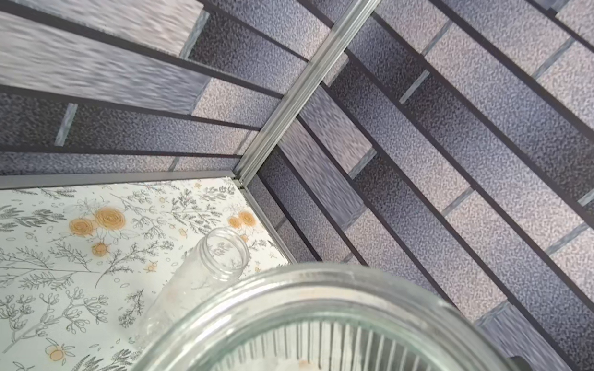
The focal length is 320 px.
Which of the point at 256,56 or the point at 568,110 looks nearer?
the point at 568,110

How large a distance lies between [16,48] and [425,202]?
0.624m

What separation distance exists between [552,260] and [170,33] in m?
0.674

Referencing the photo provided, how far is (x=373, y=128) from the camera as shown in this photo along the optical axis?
0.661 meters

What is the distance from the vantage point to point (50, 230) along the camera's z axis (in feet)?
1.412

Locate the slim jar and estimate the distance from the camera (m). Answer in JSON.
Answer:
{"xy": [222, 254], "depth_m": 0.337}

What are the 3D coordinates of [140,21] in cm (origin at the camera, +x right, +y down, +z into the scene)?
(-20.0, -19.9, 43.7)

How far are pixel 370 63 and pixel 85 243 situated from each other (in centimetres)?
56.9

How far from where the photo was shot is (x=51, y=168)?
50.6 cm

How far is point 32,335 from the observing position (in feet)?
1.136

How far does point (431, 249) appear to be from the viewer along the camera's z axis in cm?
60.7

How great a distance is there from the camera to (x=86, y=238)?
451 millimetres

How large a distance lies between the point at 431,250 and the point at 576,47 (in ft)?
1.260

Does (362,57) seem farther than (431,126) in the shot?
Yes

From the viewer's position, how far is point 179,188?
633 millimetres

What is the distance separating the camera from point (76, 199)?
0.482m

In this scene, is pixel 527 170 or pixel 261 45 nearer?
pixel 527 170

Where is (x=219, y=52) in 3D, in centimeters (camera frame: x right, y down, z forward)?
(-12.5, -20.6, 55.0)
